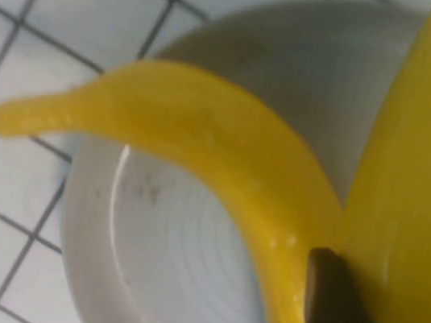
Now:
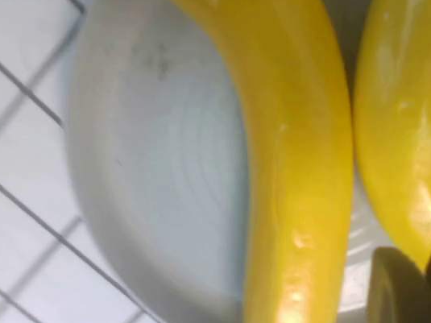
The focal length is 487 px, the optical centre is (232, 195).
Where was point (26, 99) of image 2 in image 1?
[34, 242]
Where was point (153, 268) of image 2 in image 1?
out of view
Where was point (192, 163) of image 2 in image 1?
[198, 275]
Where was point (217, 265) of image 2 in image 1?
out of view
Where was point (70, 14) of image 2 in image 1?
[60, 161]
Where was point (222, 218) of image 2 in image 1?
[238, 322]
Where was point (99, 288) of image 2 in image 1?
out of view
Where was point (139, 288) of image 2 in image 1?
out of view
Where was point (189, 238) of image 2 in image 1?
out of view
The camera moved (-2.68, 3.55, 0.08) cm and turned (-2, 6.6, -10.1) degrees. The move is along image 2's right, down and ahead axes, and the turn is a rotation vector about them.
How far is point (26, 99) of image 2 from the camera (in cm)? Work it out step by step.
Match in image 1: (34, 242)
Lens distortion: small
Corrected for the turn = (34, 242) rotated by (2, -6.6, 10.1) degrees = (-38, 185)
Disparity in y = 185 − 99 = 86 px
Pixels from centre = 185 − 195 = -10 px
Depth = (focal length × move down − pixels from centre × move ahead) ÷ disparity = (487 × 3.55 − (-10) × 0.08) ÷ 86 = (1728.85 − (-0.8)) ÷ 86 = 1729.65 ÷ 86 = 20.1 cm
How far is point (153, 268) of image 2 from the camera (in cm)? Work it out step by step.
Match in image 1: out of view, so can't triangulate
Estimated depth ≈ 21.4 cm
